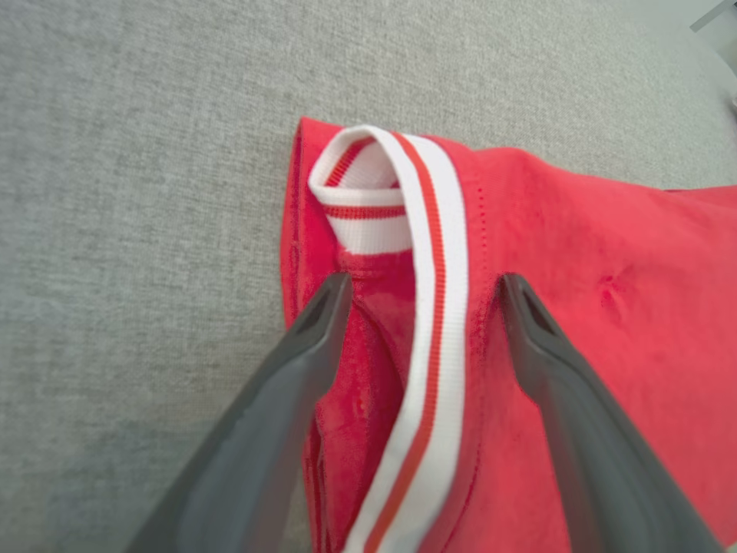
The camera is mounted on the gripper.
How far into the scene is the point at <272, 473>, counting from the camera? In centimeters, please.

Approximately 6.5 centimeters.

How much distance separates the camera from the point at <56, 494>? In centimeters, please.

Roughly 8.3 centimeters.

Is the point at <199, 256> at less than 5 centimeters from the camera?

No.

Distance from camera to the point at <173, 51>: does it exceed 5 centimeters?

Yes.

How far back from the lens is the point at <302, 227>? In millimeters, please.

The depth is 102 millimeters.

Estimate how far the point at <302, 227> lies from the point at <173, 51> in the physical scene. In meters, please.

Looks like 0.057 meters.

